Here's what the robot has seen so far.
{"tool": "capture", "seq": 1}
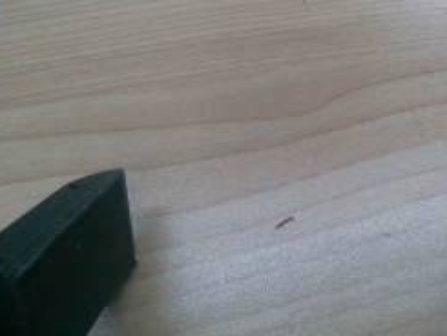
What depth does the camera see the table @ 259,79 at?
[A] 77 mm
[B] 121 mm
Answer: [B]
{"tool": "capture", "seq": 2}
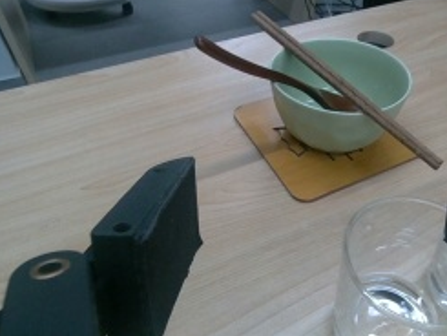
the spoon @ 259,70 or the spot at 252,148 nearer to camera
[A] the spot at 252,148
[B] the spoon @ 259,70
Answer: [B]
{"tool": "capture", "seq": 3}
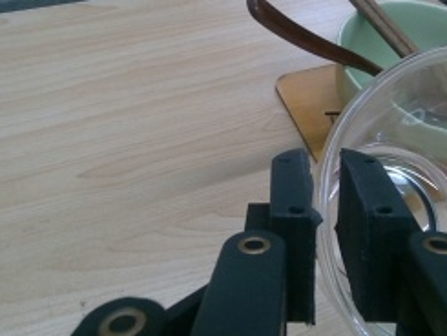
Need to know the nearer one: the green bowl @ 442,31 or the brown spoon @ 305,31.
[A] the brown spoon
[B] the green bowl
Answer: [A]
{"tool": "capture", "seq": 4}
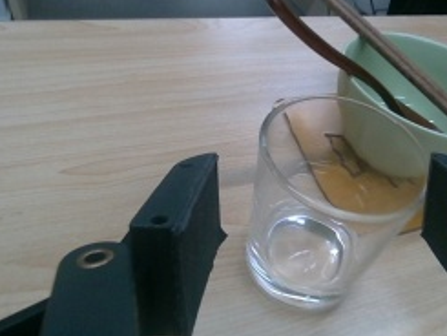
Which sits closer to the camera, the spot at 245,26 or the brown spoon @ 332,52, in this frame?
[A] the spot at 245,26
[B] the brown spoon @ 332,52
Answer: [B]
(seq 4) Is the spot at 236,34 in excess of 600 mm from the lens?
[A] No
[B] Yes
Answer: [A]
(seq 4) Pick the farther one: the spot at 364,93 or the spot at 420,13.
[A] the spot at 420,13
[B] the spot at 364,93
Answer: [A]
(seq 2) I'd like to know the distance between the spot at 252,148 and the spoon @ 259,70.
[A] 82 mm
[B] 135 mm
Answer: [A]
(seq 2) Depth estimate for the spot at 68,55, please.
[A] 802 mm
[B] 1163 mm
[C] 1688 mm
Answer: [C]
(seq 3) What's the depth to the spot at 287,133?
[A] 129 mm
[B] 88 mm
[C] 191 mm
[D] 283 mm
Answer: [D]
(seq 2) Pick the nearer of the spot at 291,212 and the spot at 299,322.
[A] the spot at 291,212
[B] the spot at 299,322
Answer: [B]
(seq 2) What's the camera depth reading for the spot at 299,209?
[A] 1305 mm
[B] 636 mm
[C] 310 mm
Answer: [C]
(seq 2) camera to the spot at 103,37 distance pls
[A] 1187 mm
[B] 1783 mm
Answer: [B]
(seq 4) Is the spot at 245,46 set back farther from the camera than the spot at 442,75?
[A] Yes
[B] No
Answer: [A]
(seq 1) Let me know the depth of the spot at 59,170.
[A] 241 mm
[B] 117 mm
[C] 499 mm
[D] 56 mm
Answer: [B]
